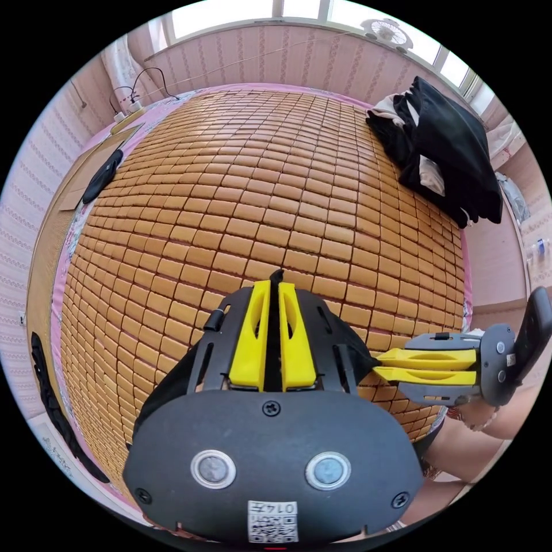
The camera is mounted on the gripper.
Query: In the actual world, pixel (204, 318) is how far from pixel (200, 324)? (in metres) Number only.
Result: 0.010
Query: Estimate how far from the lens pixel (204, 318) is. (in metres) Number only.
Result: 0.207
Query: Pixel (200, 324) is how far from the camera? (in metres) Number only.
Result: 0.205
